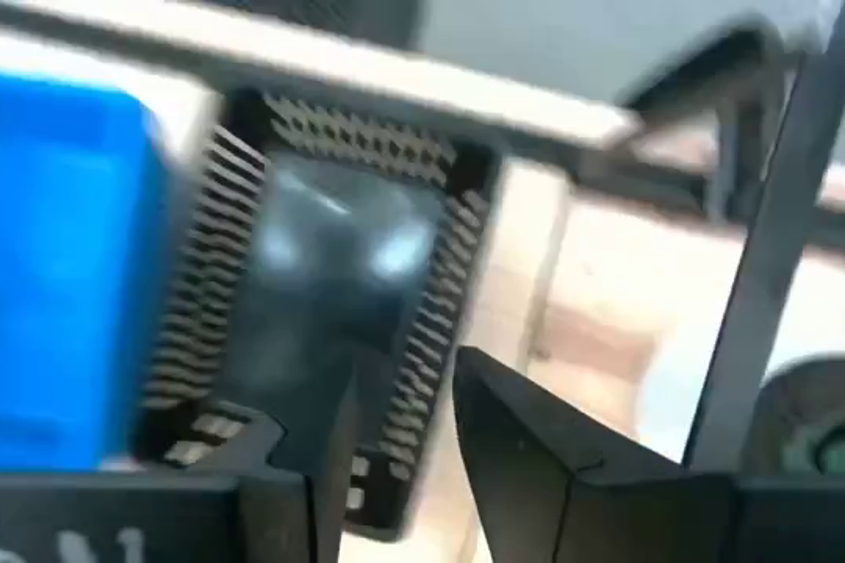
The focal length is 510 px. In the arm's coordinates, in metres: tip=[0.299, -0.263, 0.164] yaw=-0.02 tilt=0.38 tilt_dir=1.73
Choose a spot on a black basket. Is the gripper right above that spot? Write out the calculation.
Black basket: at (338, 297)
Spot straight below the gripper: (398, 327)
Error right in the picture ~ -0.027 m
Error up in the picture ~ 0.013 m
Picture right, in the arm's axes = (cos(yaw), sin(yaw)) = (cos(-0.02), sin(-0.02)) = (1.000, -0.020)
Picture up, in the arm's axes = (-sin(yaw), cos(yaw)) = (0.020, 1.000)
Move = error right * picture right + error up * picture up = -0.027 * (1.000, -0.020) + 0.013 * (0.020, 1.000) = (-0.027, 0.014) m
Target = tip + move = (0.299, -0.263) + (-0.027, 0.014) = (0.272, -0.249) m
Distance to move = sqrt((-0.027)**2 + 0.014**2) = 0.030 m
Lined up (within 0.02 m)? 0.030 >= 0.02, so no
